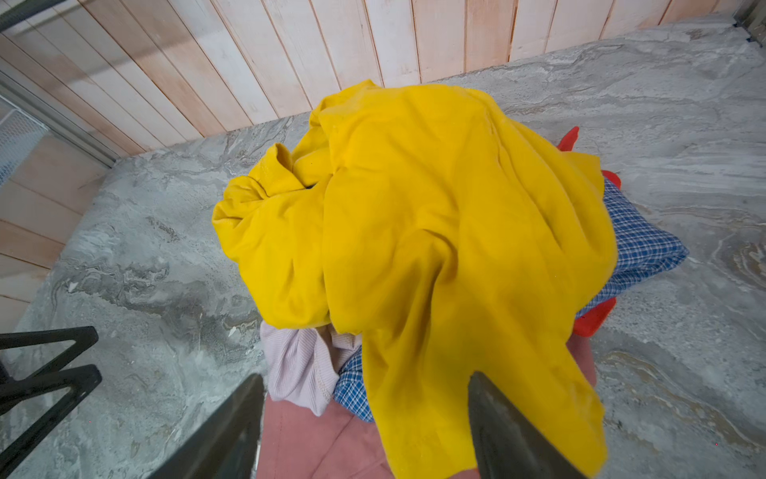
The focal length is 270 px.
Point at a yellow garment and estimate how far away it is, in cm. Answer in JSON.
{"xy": [445, 243], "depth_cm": 15.2}
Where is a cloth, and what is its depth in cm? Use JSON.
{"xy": [307, 358], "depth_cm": 22.6}
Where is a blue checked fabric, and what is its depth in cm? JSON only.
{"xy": [650, 252], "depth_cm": 19.9}
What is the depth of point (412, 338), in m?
0.143
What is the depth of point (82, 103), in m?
0.561
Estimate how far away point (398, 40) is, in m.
0.414
